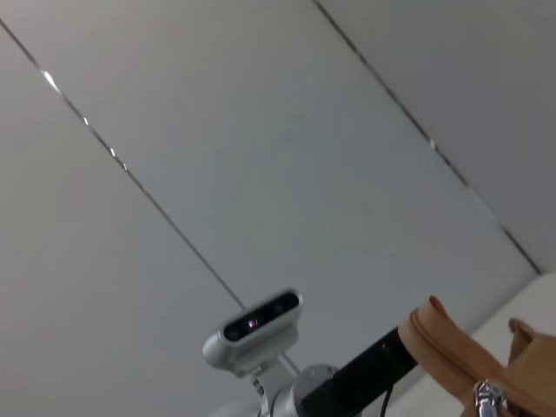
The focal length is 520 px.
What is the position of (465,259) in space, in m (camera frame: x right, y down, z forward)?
(0.284, 0.078, 0.829)

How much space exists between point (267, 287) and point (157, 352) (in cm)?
18.6

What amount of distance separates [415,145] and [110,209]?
1.546 ft

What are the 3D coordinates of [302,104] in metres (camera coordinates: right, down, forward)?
(0.029, -0.160, 0.802)

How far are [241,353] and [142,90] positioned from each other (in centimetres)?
49.8

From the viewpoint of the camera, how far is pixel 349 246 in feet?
2.658

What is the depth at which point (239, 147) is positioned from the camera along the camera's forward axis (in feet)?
2.603

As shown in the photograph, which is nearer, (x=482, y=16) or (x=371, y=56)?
(x=482, y=16)

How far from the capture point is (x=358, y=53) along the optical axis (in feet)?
2.669

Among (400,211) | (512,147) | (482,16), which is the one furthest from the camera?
(400,211)

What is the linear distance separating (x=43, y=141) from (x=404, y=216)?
549 millimetres

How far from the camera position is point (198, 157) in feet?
2.585

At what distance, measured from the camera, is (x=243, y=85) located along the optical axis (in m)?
0.795

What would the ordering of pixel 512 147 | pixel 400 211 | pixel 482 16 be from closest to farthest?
pixel 482 16, pixel 512 147, pixel 400 211

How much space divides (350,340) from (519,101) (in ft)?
1.365

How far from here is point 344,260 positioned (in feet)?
2.656

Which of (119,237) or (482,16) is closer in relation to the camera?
(482,16)

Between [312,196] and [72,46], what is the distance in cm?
41.5

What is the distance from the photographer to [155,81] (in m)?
0.784

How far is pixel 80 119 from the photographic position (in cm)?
77.1

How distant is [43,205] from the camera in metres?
0.765

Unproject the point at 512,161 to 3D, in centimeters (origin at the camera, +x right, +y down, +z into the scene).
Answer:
(31.9, -6.8, 73.9)

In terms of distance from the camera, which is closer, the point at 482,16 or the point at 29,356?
the point at 482,16
